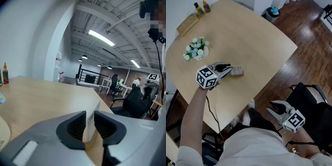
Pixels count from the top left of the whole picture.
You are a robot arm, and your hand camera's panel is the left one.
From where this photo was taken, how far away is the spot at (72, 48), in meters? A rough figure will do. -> 4.04 meters
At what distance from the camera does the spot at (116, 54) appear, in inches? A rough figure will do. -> 106 inches
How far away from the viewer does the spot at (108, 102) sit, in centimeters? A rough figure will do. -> 169 centimeters
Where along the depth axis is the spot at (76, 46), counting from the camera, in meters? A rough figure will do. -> 3.48 meters
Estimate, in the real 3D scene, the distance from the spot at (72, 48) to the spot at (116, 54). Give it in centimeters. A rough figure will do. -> 354 centimeters
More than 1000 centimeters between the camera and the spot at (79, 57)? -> No
